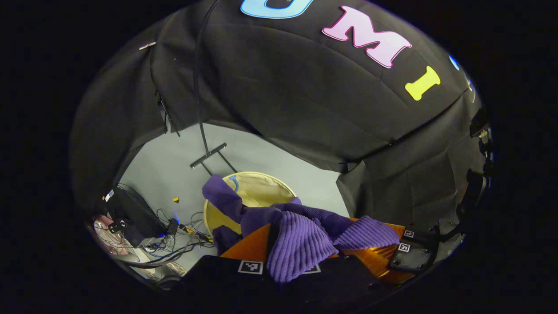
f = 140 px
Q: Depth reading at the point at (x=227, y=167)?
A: 901 millimeters
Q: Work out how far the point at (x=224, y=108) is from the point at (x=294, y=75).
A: 490 millimeters
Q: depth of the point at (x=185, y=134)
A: 892 millimeters
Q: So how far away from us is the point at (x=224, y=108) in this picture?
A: 799 millimeters
